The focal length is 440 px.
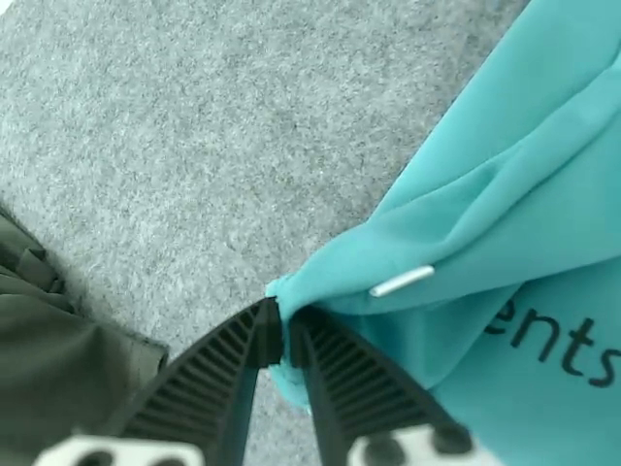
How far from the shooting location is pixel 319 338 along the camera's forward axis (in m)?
0.113

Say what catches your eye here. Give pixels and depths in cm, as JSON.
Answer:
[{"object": "olive shirt", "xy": [58, 349], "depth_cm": 20.7}, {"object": "teal shirt", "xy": [466, 251], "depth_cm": 12.2}]

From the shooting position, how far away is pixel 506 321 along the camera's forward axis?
137 mm

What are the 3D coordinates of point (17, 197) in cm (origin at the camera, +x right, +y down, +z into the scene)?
(-19.4, -2.4, 29.2)

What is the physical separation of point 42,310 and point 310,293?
0.540 feet

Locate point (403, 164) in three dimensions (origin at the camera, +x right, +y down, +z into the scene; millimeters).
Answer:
(38, -28, 177)

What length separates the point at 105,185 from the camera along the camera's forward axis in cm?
25.5

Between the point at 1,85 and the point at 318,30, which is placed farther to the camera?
the point at 1,85

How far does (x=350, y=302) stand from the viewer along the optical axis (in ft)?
0.415

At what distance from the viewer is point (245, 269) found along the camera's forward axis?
0.203m

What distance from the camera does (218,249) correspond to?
0.693ft

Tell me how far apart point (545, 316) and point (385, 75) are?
114 millimetres

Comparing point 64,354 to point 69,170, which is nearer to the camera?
point 64,354

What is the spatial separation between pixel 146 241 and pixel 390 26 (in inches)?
6.30

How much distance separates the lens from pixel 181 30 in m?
0.247

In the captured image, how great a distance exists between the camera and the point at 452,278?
0.123 meters

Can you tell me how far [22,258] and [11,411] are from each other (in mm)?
111

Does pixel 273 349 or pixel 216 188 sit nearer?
pixel 273 349
